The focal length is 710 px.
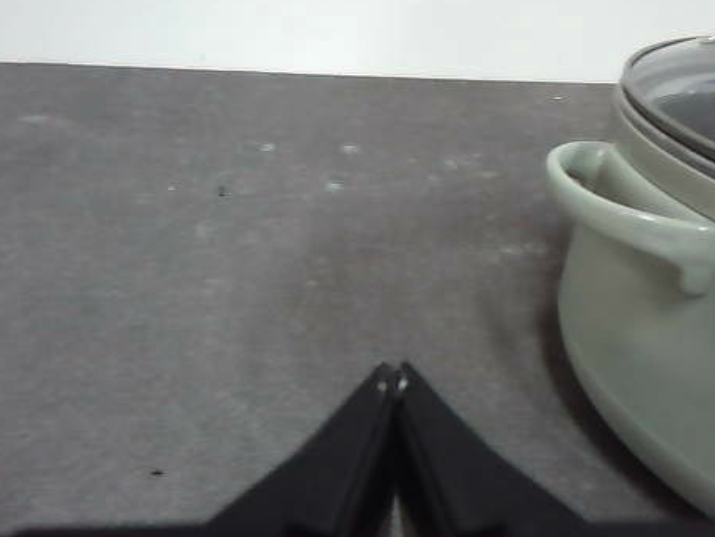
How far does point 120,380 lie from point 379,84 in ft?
1.560

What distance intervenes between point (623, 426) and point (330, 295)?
0.168 meters

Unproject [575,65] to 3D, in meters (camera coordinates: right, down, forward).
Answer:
(0.235, -0.219, 0.751)

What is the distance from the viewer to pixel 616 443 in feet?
0.972

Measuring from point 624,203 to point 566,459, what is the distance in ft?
0.358

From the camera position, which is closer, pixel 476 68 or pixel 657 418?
pixel 657 418

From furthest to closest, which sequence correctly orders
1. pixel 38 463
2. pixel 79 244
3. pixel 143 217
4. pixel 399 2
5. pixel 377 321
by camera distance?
pixel 399 2, pixel 143 217, pixel 79 244, pixel 377 321, pixel 38 463

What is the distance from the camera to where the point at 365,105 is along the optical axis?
65.3 cm

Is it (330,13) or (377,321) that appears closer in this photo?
(377,321)

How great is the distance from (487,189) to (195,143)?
228mm

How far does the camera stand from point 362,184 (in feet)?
1.661

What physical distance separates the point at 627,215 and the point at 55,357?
254 millimetres

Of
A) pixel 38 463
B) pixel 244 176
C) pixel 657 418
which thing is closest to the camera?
pixel 657 418

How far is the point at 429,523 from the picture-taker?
0.090 m

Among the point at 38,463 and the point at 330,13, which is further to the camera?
the point at 330,13

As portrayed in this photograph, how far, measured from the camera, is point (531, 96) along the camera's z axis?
70.8 centimetres

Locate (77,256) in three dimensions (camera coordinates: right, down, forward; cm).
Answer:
(-15.5, -0.7, 40.7)

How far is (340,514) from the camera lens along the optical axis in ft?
0.267

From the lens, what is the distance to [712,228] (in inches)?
8.23

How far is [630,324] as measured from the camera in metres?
0.254

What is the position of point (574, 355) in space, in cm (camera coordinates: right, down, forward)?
(9.2, 3.7, 30.0)

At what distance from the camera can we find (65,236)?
0.425 m

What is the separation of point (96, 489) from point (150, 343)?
87mm
